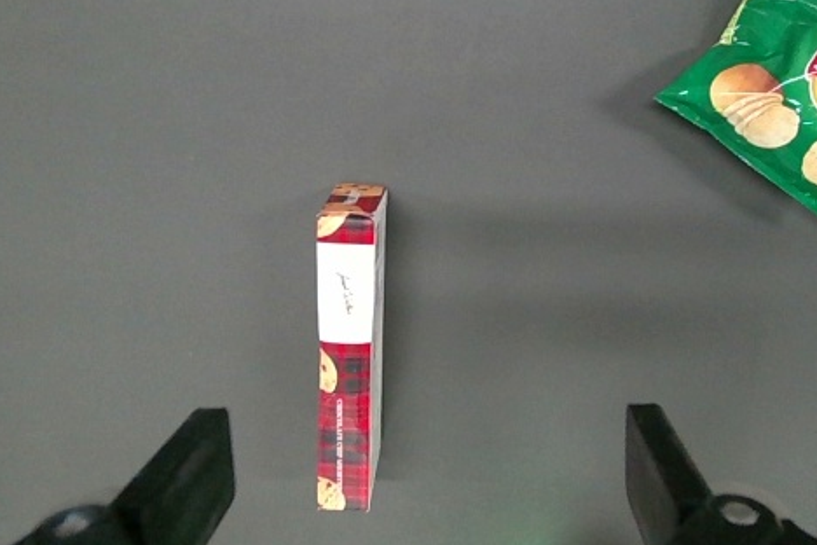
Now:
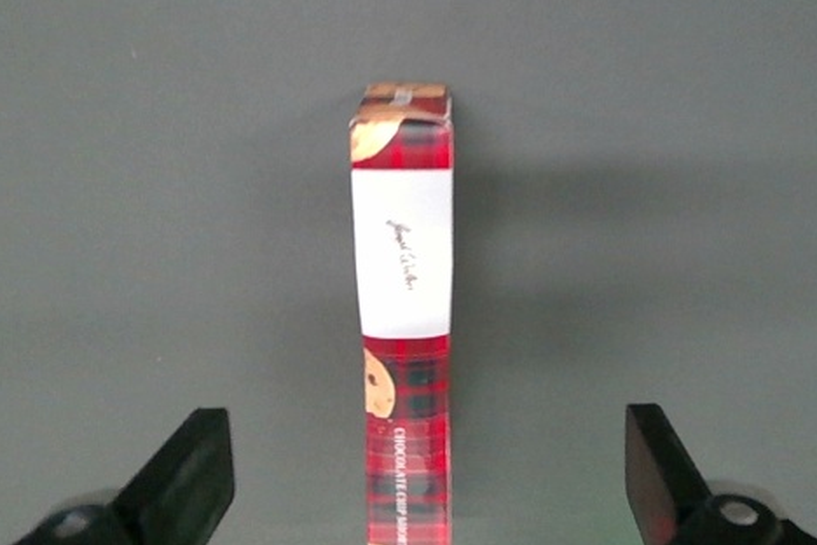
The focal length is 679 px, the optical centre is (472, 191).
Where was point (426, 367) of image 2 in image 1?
[357, 362]
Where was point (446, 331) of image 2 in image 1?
[370, 340]
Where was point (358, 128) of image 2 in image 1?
[322, 218]
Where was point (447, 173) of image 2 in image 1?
[373, 247]
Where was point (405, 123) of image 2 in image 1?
[349, 216]
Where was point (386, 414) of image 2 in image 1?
[331, 390]
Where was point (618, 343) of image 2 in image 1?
[498, 358]
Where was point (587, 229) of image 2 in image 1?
[476, 281]
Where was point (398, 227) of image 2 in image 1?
[343, 277]
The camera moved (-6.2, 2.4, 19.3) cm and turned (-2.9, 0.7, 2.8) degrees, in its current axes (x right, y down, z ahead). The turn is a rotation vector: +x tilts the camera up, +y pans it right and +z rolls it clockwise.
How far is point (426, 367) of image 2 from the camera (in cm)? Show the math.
Match in image 1: (357, 362)
Lens distortion: small
Without the rotation = (357, 362) rotated by (2.9, -0.7, -2.8) degrees = (357, 332)
Shift in x = 357 - 426 = -69 px
Pixels from centre = 357 - 472 = -115 px
Depth = (focal length × move right - pixels from centre × move ahead) / shift = (679 × (-6.2) - (-115) × 19.3) / (-69) = (-4209.8 - (-2219.5)) / (-69) = -1990.3 / (-69) = 28.8 cm
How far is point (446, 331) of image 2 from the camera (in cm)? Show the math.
Match in image 1: (370, 340)
Lens distortion: small
Without the rotation = (370, 340) rotated by (2.9, -0.7, -2.8) degrees = (369, 310)
Shift in x = 369 - 446 = -77 px
Pixels from centre = 369 - 472 = -103 px
Depth = (focal length × move right - pixels from centre × move ahead) / shift = (679 × (-6.2) - (-103) × 19.3) / (-77) = (-4209.8 - (-1987.9)) / (-77) = -2221.9 / (-77) = 28.9 cm
